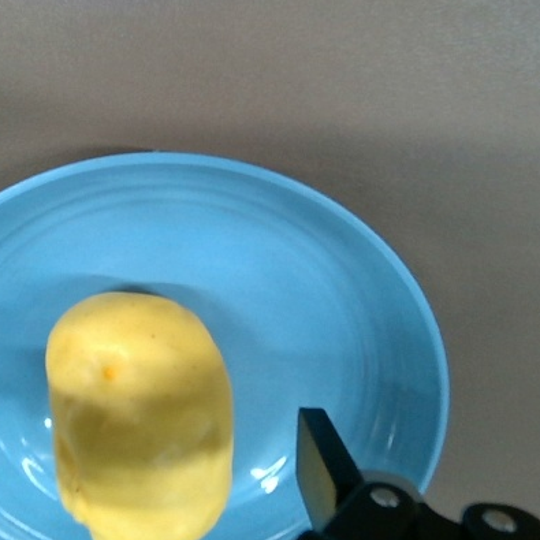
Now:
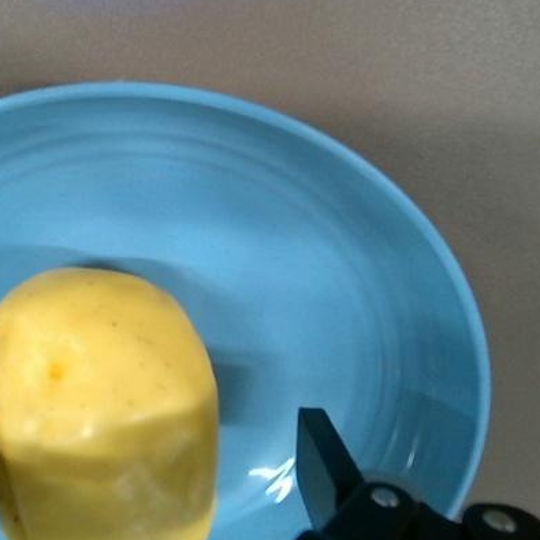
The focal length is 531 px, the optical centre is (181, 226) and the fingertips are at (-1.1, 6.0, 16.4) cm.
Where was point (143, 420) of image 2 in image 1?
[177, 409]
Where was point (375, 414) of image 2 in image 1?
[360, 405]
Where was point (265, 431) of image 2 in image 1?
[270, 419]
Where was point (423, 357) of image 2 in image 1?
[395, 357]
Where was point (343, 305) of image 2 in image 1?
[331, 316]
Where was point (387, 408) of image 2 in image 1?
[369, 399]
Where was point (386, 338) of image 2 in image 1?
[365, 341]
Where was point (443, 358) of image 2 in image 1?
[411, 358]
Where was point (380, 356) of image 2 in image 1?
[362, 355]
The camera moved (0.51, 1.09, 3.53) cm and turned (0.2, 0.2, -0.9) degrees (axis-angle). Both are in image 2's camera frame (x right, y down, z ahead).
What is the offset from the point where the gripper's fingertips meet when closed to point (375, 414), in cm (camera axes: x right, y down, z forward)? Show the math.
Match in image 1: (360, 405)
Lens distortion: small
With the camera's turn undone = (360, 405) rotated by (-0.2, -0.2, 0.9) degrees = (355, 410)
Parallax in x = 355 - 375 = -20 px
Pixels from centre = 355 - 181 = 174 px
Depth = (focal length * move right - pixels from centre * move ahead) / parallax = (531 * 0.51 - 174 * 3.53) / (-20) = (270.81 - 614.22) / (-20) = -343.41 / (-20) = 17.2 cm
Right of the camera = (x - centre x) * depth / focal length = (375 - 181) * 17.2 / 531 = 6.3 cm
Down from the camera = (y - centre y) * depth / focal length = (414 - 226) * 17.2 / 531 = 6.1 cm
Offset = (right, down, depth) - fingertips = (6.3, 6.1, 17.2) - (-1.1, 6.0, 16.4) = (7.4, 0.1, 0.8) cm
Would closing now pinch that exact spot? no
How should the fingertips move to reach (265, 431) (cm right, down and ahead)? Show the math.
Match in image 1: (270, 419)
Lens distortion: small
With the camera's turn undone = (270, 419) rotated by (-0.2, -0.2, 0.9) degrees = (265, 422)
Parallax in y = 422 - 431 = -9 px, too small to triangulate
Depth by eye ≈ 16.6 cm
Right of the camera = (x - centre x) * depth / focal length = (265 - 181) * 16.6 / 531 = 2.6 cm
Down from the camera = (y - centre y) * depth / focal length = (431 - 226) * 16.6 / 531 = 6.4 cm
Offset = (right, down, depth) - fingertips = (2.6, 6.4, 16.6) - (-1.1, 6.0, 16.4) = (3.7, 0.4, 0.2) cm
Would closing now pinch that exact spot? maybe
